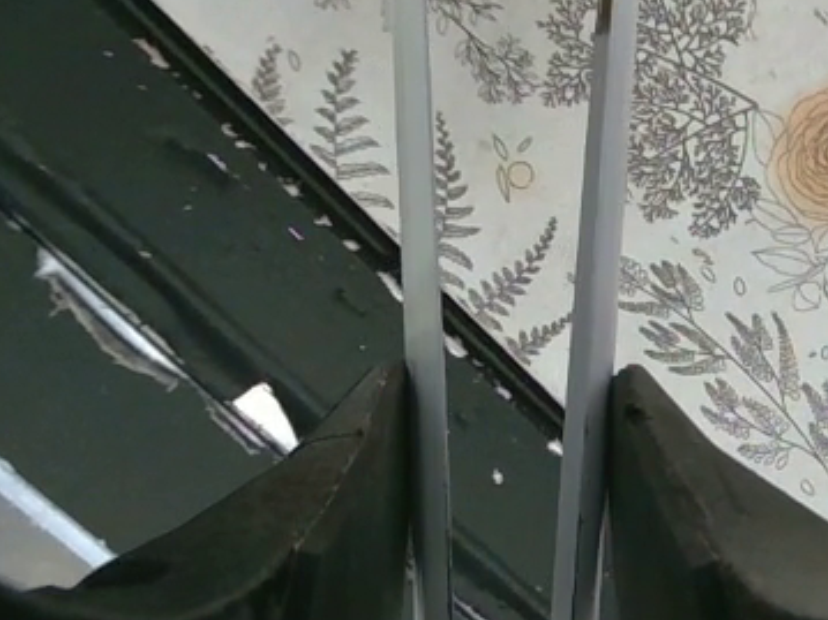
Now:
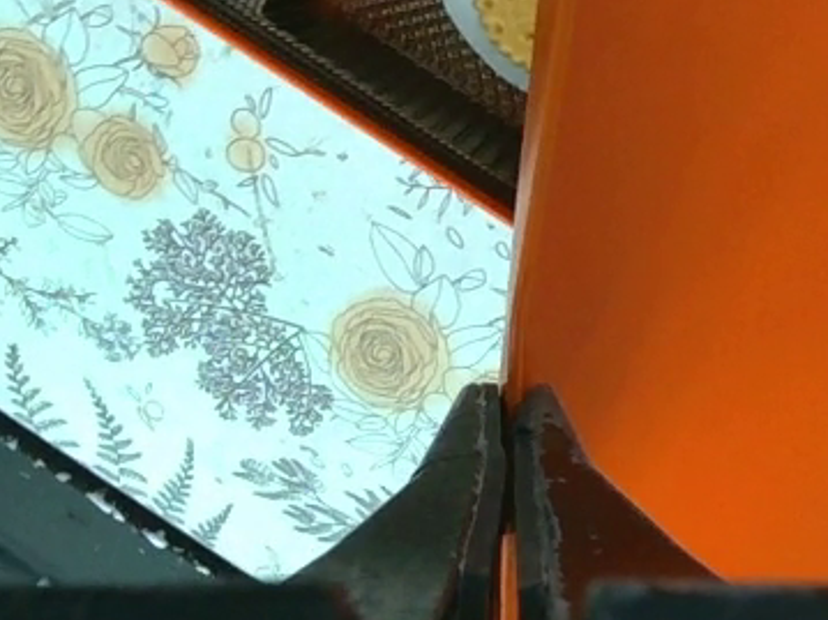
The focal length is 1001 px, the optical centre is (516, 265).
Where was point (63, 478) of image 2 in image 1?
[351, 246]
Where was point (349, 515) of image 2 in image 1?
[721, 344]
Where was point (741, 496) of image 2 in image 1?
out of view
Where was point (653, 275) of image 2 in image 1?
out of view
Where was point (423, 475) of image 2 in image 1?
on the gripper
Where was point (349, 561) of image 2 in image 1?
on the gripper
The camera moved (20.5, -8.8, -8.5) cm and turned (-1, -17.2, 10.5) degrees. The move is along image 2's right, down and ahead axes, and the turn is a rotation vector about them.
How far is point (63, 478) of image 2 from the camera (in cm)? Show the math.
Match in image 1: (351, 246)
Lens distortion: small
With the camera's turn undone = (351, 246) rotated by (1, 17.2, -10.5) degrees = (650, 231)
Parallax in x = 650 − 63 = 587 px
Pixels from centre = 650 − 516 = 134 px
Depth = (focal length × move right − pixels from centre × move ahead) / parallax = (1001 × 20.5 − 134 × (-8.5)) / 587 = (20520.5 − (-1139)) / 587 = 21659.5 / 587 = 36.9 cm
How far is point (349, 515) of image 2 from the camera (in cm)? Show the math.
Match in image 1: (721, 344)
Lens distortion: small
With the camera's turn undone = (721, 344) rotated by (1, 17.2, -10.5) degrees = (1075, 262)
Parallax in x = 1075 − 349 = 726 px
Pixels from centre = 1075 − 516 = 559 px
Depth = (focal length × move right − pixels from centre × move ahead) / parallax = (1001 × 20.5 − 559 × (-8.5)) / 726 = (20520.5 − (-4751.5)) / 726 = 25272 / 726 = 34.8 cm
